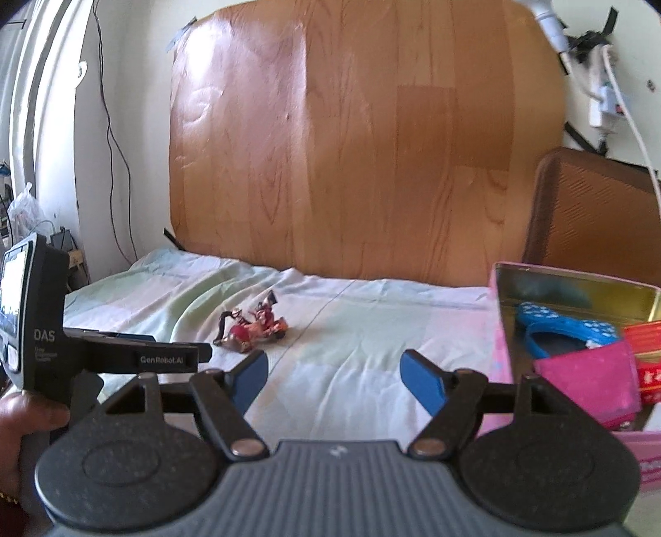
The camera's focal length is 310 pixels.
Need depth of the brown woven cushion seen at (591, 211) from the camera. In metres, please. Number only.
0.347
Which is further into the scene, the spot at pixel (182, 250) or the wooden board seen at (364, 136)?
spot at pixel (182, 250)
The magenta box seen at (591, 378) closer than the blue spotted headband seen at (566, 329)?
yes
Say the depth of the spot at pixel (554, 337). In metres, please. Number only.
0.303
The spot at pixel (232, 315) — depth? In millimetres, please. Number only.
346
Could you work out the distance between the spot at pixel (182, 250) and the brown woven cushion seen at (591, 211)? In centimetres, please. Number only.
81.5
